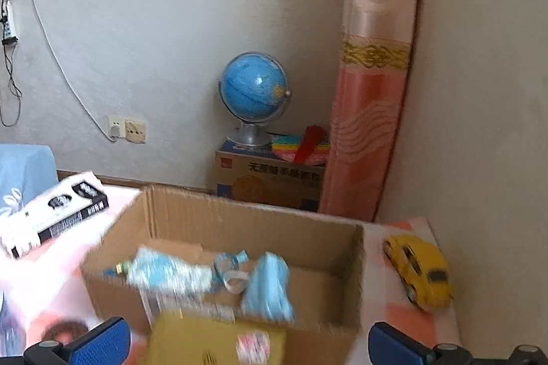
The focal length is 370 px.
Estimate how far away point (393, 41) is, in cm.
66.1
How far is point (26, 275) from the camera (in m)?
0.366
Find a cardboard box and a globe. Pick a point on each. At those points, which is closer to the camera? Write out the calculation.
Cardboard box: at (192, 227), depth ≈ 39.4 cm
Globe: at (253, 83), depth ≈ 98.3 cm
Depths: 39.4 < 98.3
Closer: cardboard box
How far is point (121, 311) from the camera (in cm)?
29.7
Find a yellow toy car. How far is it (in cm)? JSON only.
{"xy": [422, 267], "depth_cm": 35.8}
